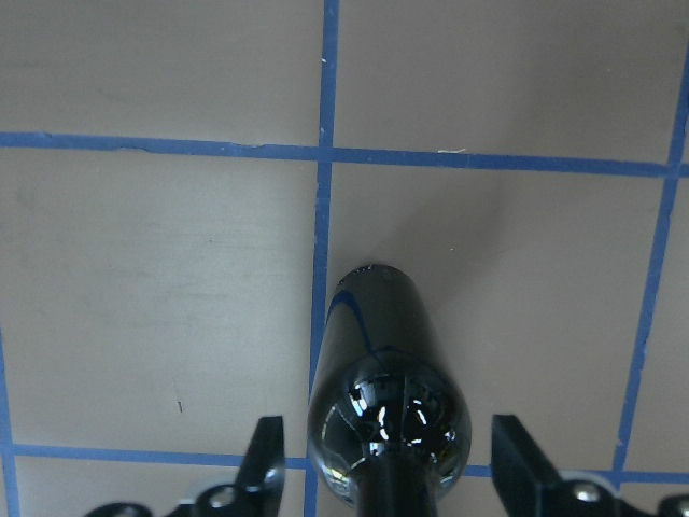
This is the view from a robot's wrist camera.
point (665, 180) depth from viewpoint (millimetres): 362
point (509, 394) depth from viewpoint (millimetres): 396
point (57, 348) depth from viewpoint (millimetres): 389
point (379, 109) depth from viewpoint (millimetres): 352
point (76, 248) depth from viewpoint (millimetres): 373
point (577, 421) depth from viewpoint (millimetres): 400
